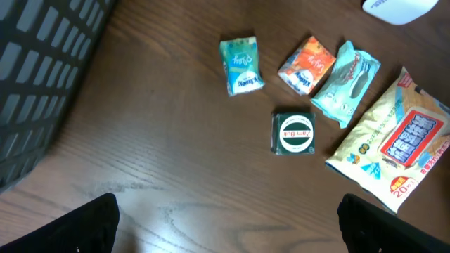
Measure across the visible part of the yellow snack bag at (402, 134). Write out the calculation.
Actual size ≈ 17.1 cm
Edges: (361, 186), (433, 97)
Apparent size = √((433 - 361)² + (186 - 97)²) = 114 px
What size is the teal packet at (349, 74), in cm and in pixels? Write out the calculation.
Actual size ≈ 11.6 cm
Edges: (327, 116), (363, 51)
Apparent size = √((363 - 327)² + (116 - 51)²) = 74 px
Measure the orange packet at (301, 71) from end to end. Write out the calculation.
Actual size ≈ 7.5 cm
Edges: (289, 85), (324, 48)
Apparent size = √((324 - 289)² + (85 - 48)²) = 51 px
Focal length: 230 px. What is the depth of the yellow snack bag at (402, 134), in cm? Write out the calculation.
Depth = focal length · actual size / apparent size = 230 · 17.1 / 114 = 34.5 cm
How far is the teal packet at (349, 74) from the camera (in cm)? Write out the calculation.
Depth = focal length · actual size / apparent size = 230 · 11.6 / 74 = 36.1 cm
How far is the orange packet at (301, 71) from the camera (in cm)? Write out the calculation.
Depth = focal length · actual size / apparent size = 230 · 7.5 / 51 = 33.8 cm
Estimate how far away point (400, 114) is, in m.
0.355
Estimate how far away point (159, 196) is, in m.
0.337
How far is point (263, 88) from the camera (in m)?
0.355
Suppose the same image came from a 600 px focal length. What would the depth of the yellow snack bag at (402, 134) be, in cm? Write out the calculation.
Depth = focal length · actual size / apparent size = 600 · 17.1 / 114 = 90.0 cm
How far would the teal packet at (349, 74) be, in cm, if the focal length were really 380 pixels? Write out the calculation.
Depth = focal length · actual size / apparent size = 380 · 11.6 / 74 = 59.6 cm
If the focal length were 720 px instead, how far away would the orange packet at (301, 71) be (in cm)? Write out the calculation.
Depth = focal length · actual size / apparent size = 720 · 7.5 / 51 = 105.9 cm
